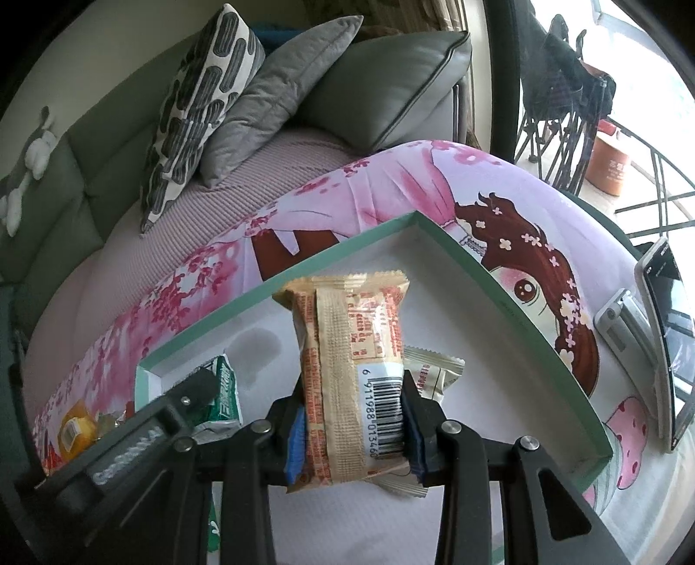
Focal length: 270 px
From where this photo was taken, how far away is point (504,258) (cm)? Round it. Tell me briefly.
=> Point (504,258) sits 19 cm from the camera.
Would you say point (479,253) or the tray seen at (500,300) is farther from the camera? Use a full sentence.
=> Of point (479,253) and the tray seen at (500,300), the more remote from the camera is point (479,253).
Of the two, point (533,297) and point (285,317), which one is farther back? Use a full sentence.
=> Of point (533,297) and point (285,317), the more distant from the viewpoint is point (285,317).
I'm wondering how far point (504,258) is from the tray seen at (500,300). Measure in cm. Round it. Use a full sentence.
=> The actual distance between the tray seen at (500,300) and point (504,258) is close to 6 cm.
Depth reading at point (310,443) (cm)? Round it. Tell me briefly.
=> The range from the camera to point (310,443) is 9 cm.
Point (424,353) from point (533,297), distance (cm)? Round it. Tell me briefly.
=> Point (424,353) and point (533,297) are 10 cm apart.
